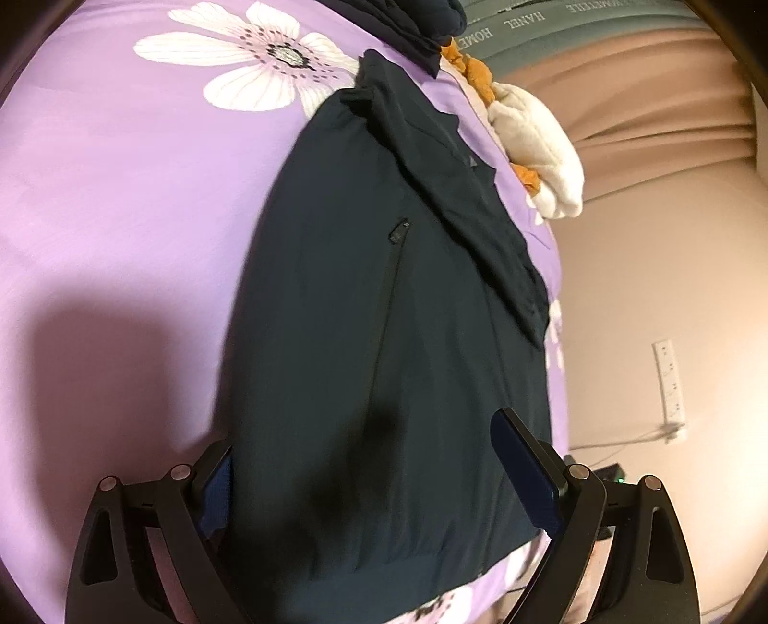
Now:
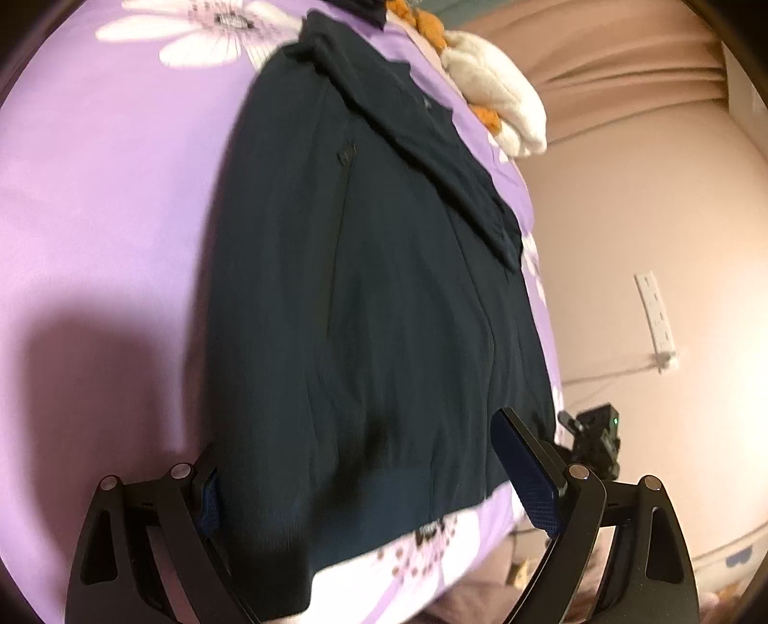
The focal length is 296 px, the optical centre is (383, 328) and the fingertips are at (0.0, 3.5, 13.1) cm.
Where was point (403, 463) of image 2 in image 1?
[417, 552]
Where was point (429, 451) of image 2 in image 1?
[440, 541]
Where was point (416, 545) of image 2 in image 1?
[415, 618]
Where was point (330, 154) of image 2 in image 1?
[379, 228]
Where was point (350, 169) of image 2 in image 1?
[402, 253]
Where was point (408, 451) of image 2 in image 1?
[423, 542]
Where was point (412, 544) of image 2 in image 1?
[412, 618]
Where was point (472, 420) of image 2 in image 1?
[482, 507]
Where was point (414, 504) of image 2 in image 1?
[419, 584]
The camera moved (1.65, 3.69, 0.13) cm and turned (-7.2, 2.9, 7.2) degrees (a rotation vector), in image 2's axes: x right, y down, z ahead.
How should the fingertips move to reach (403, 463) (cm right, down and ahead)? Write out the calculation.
In image 1: (417, 552)
Lens distortion: too large to triangulate
Depth by eye ~ 15.2 cm
Right of the camera ~ 1.1 cm
Down from the camera ~ 7.5 cm
From the fingertips = (right, down, depth) - fingertips = (1.1, 7.5, 15.2) - (0.0, 3.5, 13.1) = (1.1, 4.0, 2.1) cm
Between the fingers? no
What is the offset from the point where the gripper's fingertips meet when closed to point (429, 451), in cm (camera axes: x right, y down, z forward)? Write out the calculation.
In image 1: (440, 541)
Lens distortion: too large to triangulate
Depth by eye ~ 17.0 cm
Right of the camera ~ 2.9 cm
Down from the camera ~ 7.6 cm
From the fingertips = (right, down, depth) - fingertips = (2.9, 7.6, 17.0) - (0.0, 3.5, 13.1) = (2.9, 4.1, 3.9) cm
Between the fingers? no
